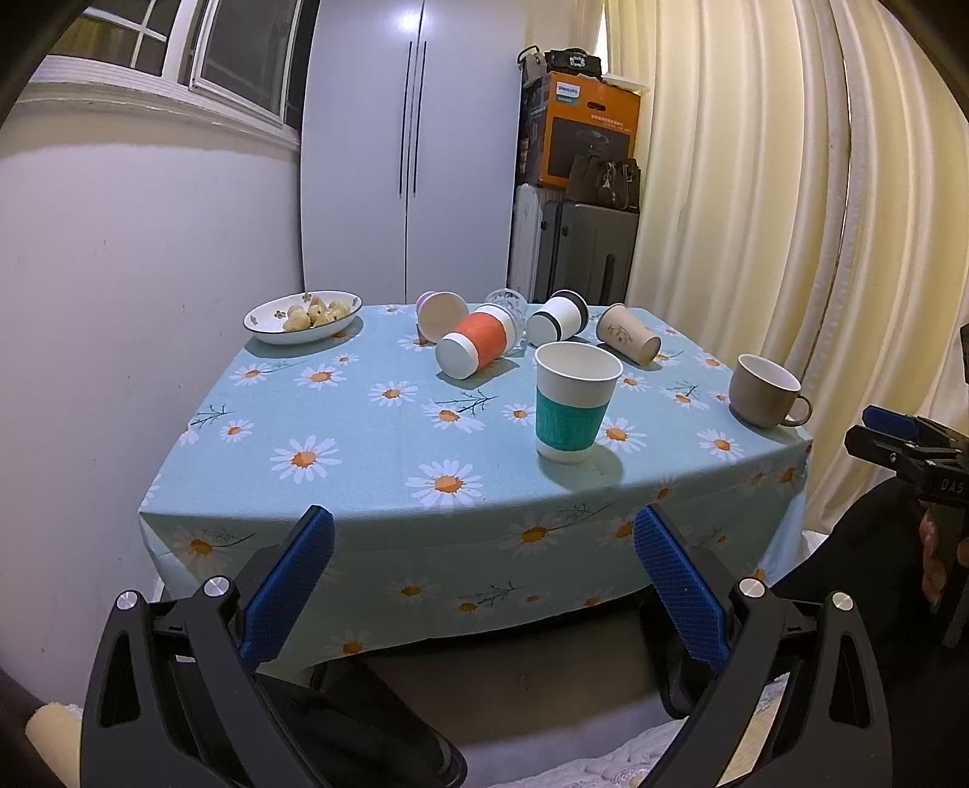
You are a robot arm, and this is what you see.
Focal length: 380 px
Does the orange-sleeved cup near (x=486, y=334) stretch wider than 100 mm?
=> no
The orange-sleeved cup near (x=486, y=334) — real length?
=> 11.1 cm
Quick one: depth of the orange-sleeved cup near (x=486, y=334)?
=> 43.9 cm
